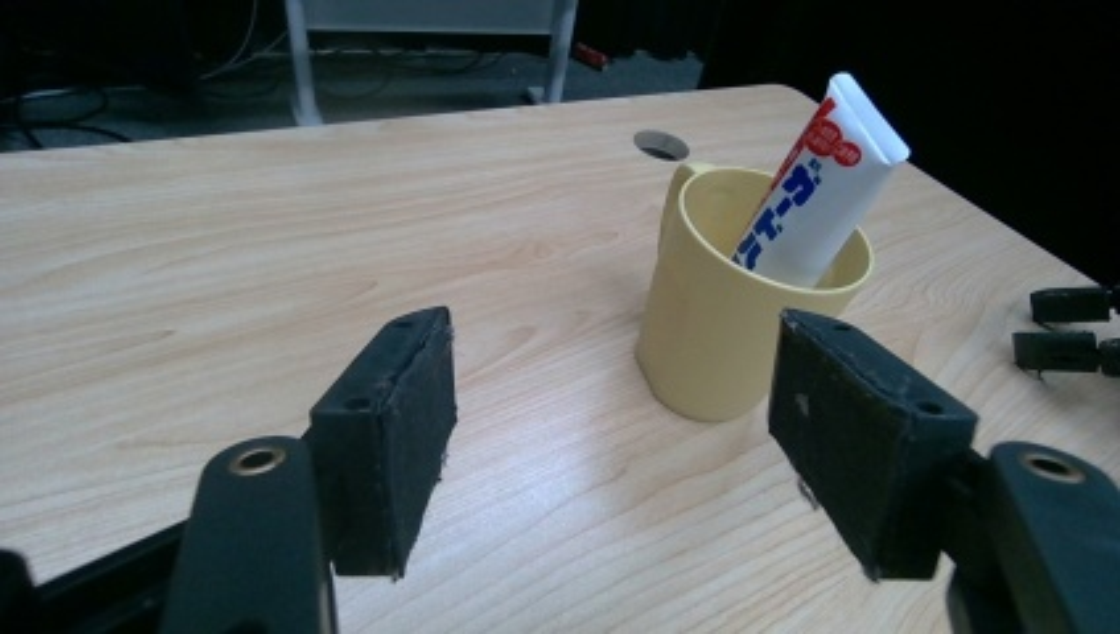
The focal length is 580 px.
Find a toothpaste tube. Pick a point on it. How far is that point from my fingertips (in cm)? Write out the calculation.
Where the fingertips would meet: at (609, 355), depth ≈ 11.4 cm
Toothpaste tube: at (822, 183), depth ≈ 20.6 cm
Ahead = object depth - fingertip depth = 20.6 - 11.4 = 9.2 cm
Right of the fingertips ≈ 8.5 cm
Down from the fingertips ≈ -5.6 cm
Straight-line distance = √(ahead² + right² + down²) = √(9.2² + 8.5² + (-5.6)²) = 13.7 cm
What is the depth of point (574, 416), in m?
0.281
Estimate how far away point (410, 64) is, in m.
1.865
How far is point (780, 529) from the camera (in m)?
0.258
